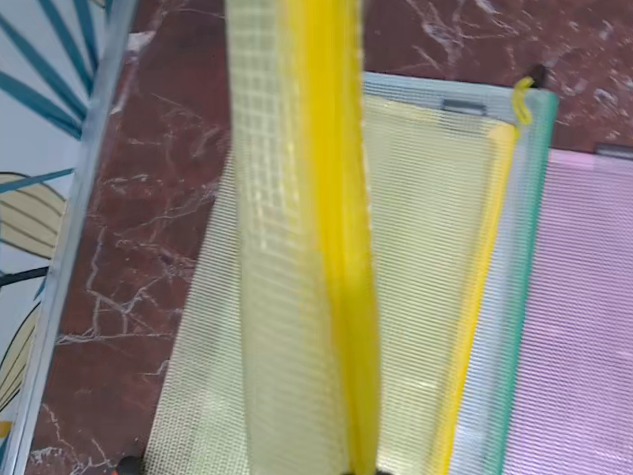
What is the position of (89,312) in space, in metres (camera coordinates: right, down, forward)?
(-0.200, 0.062, 0.451)

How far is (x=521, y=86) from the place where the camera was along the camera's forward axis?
0.365 meters

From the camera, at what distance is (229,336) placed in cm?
40.7

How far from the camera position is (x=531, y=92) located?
0.361 m

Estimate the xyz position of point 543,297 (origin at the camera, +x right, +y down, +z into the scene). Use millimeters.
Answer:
(172, 42, 344)

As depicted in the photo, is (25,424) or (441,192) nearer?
(441,192)

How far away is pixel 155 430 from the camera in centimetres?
41.7

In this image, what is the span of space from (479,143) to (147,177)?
297 millimetres

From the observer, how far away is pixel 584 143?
0.350 metres

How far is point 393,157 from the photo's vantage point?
386 millimetres

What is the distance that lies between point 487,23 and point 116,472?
45.6cm

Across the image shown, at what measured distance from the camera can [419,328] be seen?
36.3 centimetres

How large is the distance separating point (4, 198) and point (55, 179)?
57 mm

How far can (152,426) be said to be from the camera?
0.420m

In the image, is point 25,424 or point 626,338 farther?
point 25,424

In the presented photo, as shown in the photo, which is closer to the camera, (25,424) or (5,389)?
(25,424)

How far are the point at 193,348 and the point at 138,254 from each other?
97 mm

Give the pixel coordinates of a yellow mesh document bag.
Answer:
(297, 92)
